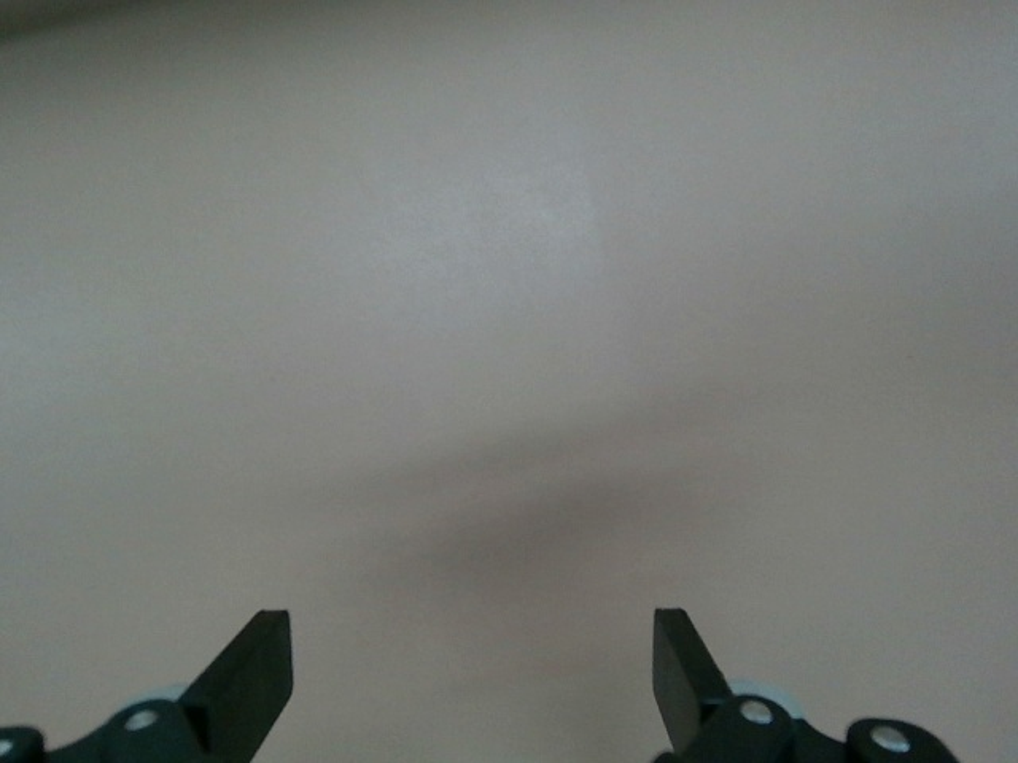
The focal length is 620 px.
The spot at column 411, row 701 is 0.0 inches above the table.
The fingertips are 15.8 inches off the table.
